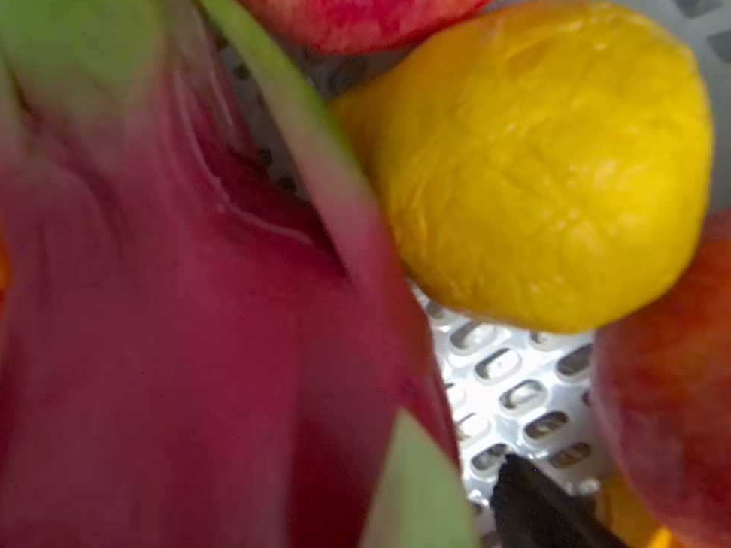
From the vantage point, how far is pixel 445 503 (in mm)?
55

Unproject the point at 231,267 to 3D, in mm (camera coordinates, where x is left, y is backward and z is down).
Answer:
(18, -64, -1)

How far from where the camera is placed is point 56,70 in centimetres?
5.5

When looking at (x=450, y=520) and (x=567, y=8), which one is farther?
(x=567, y=8)

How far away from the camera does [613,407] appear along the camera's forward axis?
0.10 metres

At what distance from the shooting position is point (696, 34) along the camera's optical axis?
10.7 centimetres

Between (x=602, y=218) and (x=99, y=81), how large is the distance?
6.9 centimetres

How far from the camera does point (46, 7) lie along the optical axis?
0.172 ft

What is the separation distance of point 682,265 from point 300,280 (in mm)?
58

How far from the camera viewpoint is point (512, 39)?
75 mm

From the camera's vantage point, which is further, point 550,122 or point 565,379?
point 565,379

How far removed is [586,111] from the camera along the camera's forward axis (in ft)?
0.24

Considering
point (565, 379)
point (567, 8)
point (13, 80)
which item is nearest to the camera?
point (13, 80)

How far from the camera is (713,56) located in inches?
4.25

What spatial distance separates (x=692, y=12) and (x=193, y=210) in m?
0.10

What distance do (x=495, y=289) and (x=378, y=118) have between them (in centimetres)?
3.1

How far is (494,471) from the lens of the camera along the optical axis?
0.501 ft

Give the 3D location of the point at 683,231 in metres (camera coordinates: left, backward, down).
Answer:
(-0.043, -0.083, -0.007)

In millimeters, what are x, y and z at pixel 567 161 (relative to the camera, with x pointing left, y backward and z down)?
(-26, -74, -15)

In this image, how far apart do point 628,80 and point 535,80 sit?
0.47 inches

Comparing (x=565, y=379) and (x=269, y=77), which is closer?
(x=269, y=77)

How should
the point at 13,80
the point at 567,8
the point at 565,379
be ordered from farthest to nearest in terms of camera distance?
the point at 565,379
the point at 567,8
the point at 13,80

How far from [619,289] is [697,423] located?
0.02m
